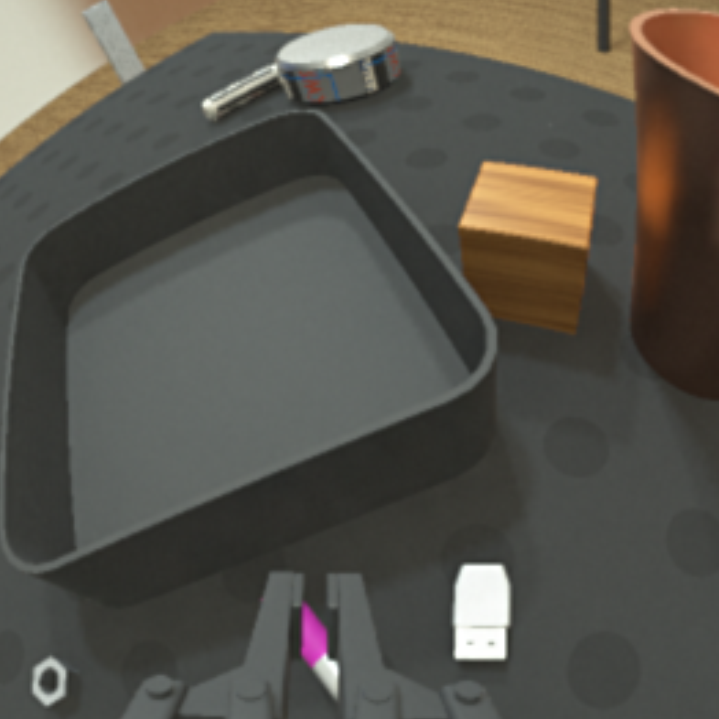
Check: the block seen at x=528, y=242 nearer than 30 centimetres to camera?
yep

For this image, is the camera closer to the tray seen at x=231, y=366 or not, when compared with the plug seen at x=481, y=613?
nope

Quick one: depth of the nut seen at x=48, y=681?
~15.2 centimetres

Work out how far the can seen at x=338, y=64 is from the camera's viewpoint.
~33.5 centimetres

